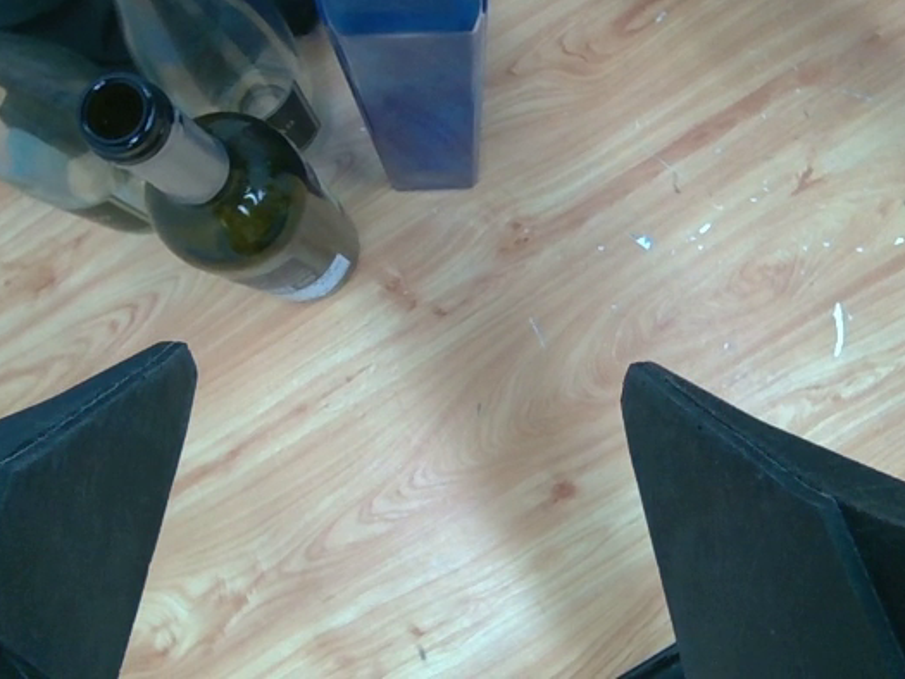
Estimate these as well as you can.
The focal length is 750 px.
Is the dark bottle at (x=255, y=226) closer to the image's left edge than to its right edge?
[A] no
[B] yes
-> B
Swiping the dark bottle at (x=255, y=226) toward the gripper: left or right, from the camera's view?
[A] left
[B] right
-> B
